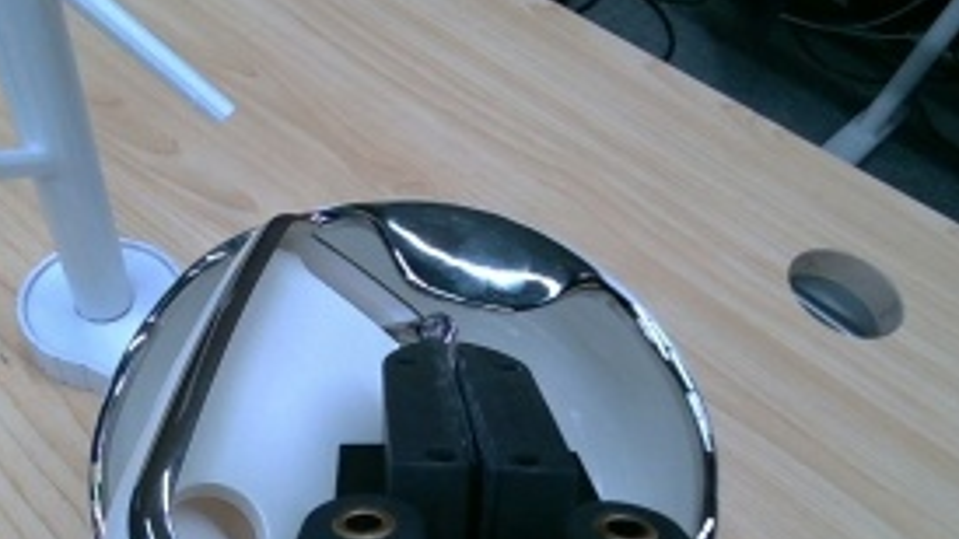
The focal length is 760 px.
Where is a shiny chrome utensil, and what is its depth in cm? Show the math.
Position in the image: (470, 260)
Edges: (387, 240), (593, 281)
Span in the image = sqrt((593 - 387)^2 + (281 - 240)^2) = 210 px
Actual span ≈ 4.3 cm
Depth = focal length * actual span / span in the image = 760 * 4.3 / 210 = 15.6 cm
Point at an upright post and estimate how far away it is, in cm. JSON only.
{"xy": [61, 155], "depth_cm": 20.5}
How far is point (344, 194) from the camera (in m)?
0.328
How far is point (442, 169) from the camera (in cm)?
34.2
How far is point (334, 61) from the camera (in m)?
0.377
